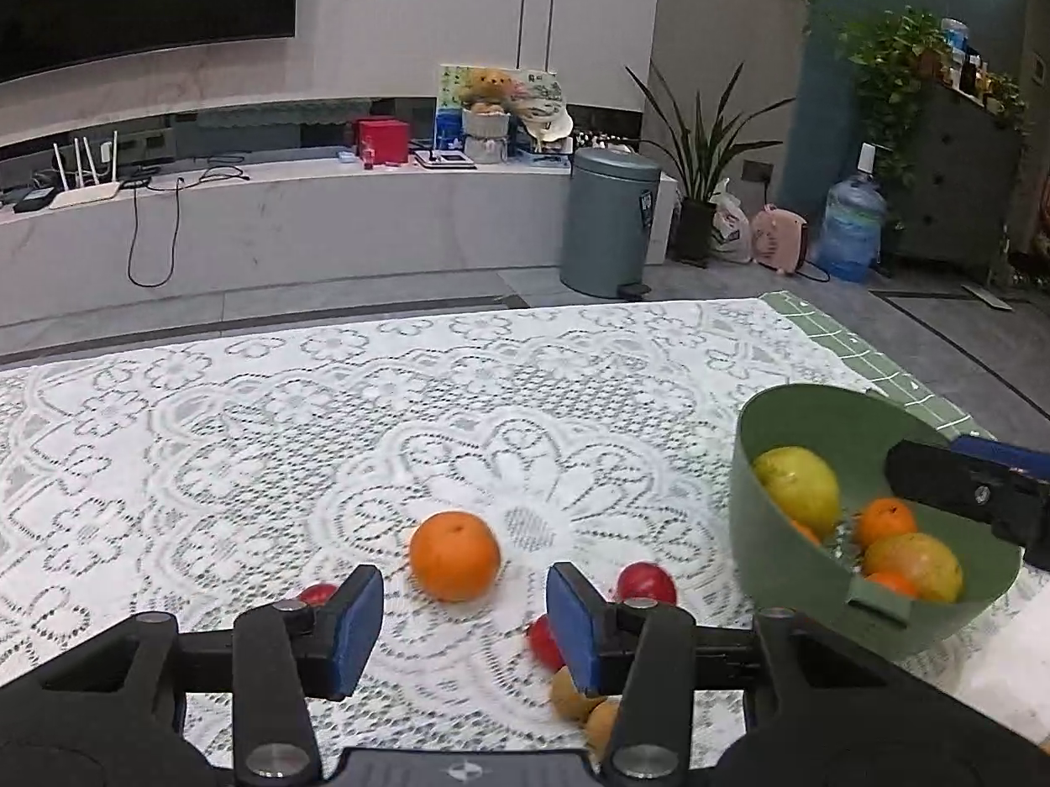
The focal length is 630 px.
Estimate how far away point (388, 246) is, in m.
1.73
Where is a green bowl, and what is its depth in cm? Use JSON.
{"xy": [780, 541], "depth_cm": 27.1}
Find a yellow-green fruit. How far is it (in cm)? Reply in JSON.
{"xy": [801, 488], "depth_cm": 32.4}
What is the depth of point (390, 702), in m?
0.27
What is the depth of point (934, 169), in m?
2.11
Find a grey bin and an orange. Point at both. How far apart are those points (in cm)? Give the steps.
Grey bin: pixel (610, 222), depth ≈ 164.8 cm
Orange: pixel (454, 555), depth ≈ 30.6 cm
Gap in the image plane ≈ 76.0 cm
Depth gap = 164.8 - 30.6 = 134.2 cm
Distance = √(gap in the image plane² + depth gap²) = √(76.0² + 134.2²) = 154.2 cm
